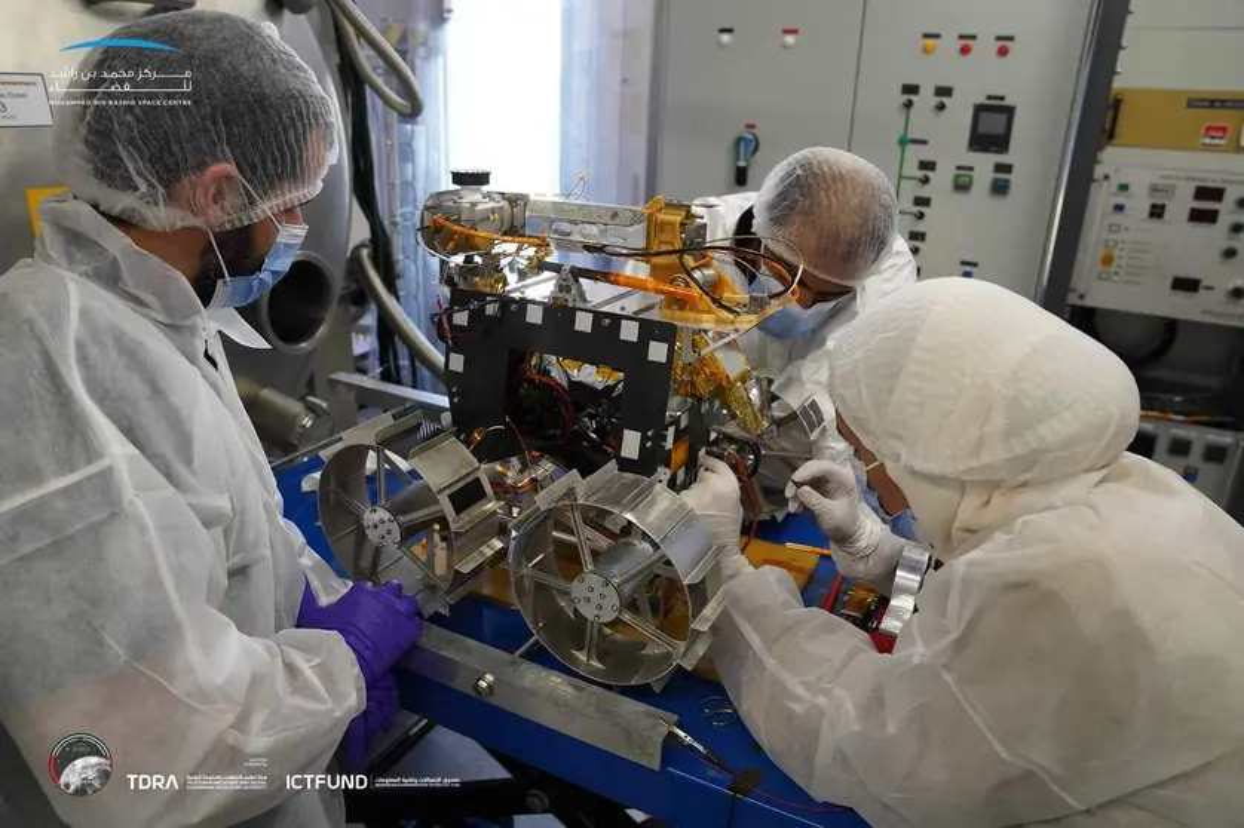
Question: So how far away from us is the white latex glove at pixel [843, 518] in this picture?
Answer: 1.163 metres.

